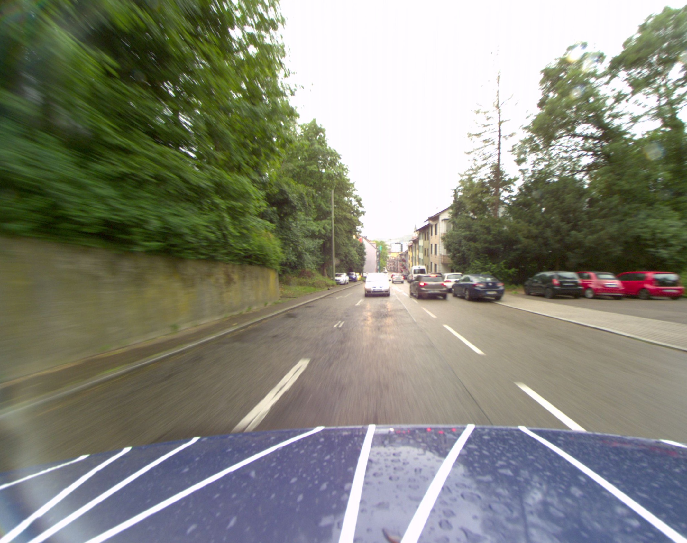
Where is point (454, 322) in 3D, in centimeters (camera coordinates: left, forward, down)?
(-368, 918, 166)

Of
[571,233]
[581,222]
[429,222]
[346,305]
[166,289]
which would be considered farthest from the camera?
[429,222]

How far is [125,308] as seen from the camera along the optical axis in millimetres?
6796

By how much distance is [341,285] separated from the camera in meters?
34.0

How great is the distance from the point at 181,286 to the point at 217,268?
73.4 inches

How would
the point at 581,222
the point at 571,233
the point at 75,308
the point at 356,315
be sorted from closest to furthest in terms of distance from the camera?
the point at 75,308 < the point at 356,315 < the point at 581,222 < the point at 571,233

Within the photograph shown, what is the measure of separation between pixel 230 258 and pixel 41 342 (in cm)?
586

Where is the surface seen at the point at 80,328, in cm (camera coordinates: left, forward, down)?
(472, 584, 105)

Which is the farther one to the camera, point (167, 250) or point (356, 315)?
point (356, 315)

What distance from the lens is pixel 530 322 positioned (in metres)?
9.11

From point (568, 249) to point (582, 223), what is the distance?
239 centimetres

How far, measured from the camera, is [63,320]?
5.57 meters

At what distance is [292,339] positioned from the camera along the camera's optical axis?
774 centimetres

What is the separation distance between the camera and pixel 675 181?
18.7m

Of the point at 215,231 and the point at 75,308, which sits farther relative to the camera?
the point at 215,231

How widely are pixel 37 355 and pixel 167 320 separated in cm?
275

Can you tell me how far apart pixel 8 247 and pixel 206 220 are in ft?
14.5

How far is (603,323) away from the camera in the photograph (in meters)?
8.35

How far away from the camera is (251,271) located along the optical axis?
12.6 metres

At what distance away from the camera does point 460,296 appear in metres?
16.9

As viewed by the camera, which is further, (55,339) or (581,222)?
(581,222)

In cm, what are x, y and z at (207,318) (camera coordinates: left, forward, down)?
(412, 953, 148)

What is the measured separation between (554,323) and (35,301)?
12453mm
